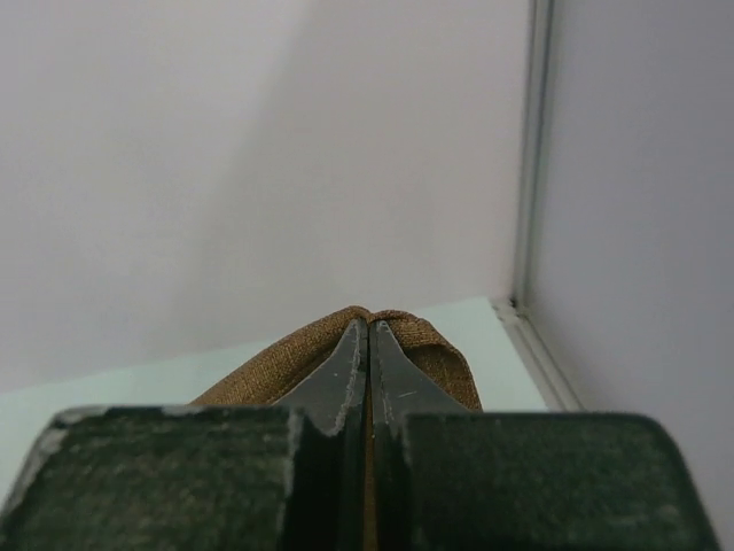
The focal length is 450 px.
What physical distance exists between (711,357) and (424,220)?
418 mm

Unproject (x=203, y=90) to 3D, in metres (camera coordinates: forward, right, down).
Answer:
(0.565, -0.211, -0.233)

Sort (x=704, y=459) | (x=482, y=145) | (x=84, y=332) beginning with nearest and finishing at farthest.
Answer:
1. (x=704, y=459)
2. (x=482, y=145)
3. (x=84, y=332)

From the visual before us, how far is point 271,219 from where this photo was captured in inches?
27.20

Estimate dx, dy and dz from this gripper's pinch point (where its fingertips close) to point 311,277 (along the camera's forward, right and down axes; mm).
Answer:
(620, -101, -14)

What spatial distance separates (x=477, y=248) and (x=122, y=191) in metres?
0.560

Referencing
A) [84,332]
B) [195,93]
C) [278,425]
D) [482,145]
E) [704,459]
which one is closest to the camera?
[278,425]

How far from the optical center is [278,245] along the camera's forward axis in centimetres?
72.1

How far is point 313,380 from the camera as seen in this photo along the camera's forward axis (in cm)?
9.4

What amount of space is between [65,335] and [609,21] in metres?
0.930

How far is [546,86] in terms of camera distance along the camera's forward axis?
62.5cm

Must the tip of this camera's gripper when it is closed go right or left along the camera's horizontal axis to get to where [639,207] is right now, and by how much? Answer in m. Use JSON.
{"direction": "right", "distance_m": 0.308}

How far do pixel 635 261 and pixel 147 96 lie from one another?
632 millimetres

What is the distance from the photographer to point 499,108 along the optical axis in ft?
2.084

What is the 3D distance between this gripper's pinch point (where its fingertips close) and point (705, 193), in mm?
426

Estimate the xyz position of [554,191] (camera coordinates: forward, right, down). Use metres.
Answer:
(0.700, 0.285, -0.131)

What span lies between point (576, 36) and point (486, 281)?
0.413 m

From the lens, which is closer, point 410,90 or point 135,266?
point 410,90

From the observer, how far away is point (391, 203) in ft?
2.313

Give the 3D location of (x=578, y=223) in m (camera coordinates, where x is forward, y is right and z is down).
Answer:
(0.650, 0.300, -0.075)

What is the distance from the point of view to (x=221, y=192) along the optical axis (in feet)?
2.142

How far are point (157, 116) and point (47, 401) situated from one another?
60.1 cm

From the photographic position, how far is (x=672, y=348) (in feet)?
1.645

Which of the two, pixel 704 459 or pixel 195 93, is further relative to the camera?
pixel 195 93

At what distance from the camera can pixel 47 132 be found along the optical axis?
0.572 meters

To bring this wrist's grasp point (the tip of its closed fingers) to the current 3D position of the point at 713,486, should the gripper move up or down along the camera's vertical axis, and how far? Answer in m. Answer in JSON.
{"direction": "down", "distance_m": 0.208}

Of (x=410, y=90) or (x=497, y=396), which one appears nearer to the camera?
(x=410, y=90)
